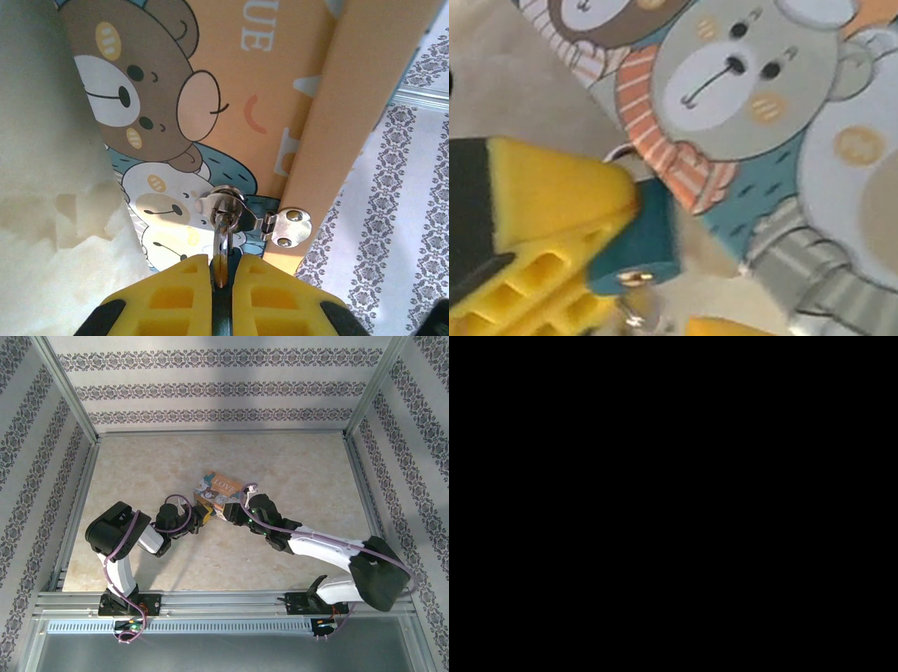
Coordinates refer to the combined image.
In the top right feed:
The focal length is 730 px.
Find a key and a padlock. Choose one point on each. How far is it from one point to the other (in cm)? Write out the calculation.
Key: pixel (640, 318), depth ≈ 24.3 cm
Padlock: pixel (640, 241), depth ≈ 18.0 cm
Offset across the image ≈ 4.0 cm
Depth offset = 24.3 - 18.0 = 6.3 cm
Straight-line distance = sqrt(offset across the image^2 + depth offset^2) = sqrt(4.0^2 + 6.3^2) = 7.5 cm
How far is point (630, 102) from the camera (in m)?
0.181
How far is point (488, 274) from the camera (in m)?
0.169
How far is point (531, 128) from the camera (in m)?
0.310
